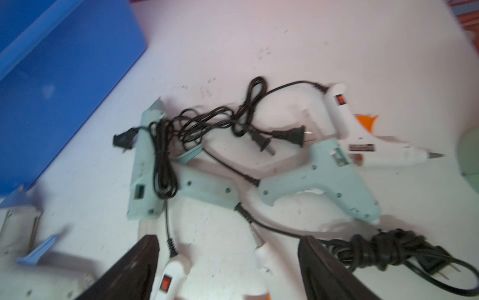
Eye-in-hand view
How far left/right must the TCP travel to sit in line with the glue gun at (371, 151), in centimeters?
right by 17.6
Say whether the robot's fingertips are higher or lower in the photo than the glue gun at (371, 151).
lower
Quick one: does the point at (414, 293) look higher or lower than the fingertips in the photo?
lower
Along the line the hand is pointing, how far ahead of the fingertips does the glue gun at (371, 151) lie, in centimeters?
12.7
